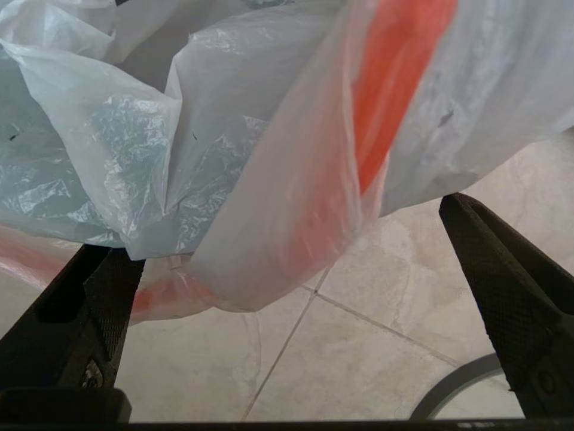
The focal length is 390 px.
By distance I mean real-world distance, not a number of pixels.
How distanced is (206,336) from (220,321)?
0.023 meters

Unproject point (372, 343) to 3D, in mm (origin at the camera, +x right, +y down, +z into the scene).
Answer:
(90, 135, 410)

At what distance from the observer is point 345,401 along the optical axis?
0.420 metres

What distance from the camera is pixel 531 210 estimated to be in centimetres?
38.6

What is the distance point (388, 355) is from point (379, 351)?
0.012m

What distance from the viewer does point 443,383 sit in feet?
1.368

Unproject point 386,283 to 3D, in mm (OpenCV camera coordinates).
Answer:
(101, 70, 399)

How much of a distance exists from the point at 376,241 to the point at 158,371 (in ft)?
0.895

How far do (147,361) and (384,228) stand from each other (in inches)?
11.41

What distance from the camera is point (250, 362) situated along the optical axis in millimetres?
409

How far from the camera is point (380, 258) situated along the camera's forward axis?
395 millimetres

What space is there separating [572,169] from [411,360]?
24.7 cm

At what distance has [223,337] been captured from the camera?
40.4 centimetres

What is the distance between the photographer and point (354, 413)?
43.5 centimetres

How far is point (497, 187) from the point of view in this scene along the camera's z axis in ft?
1.254

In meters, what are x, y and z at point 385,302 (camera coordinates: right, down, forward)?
(0.101, 0.090, 0.402)

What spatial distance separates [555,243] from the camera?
39.3 cm

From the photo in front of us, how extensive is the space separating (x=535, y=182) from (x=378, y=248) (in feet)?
0.534
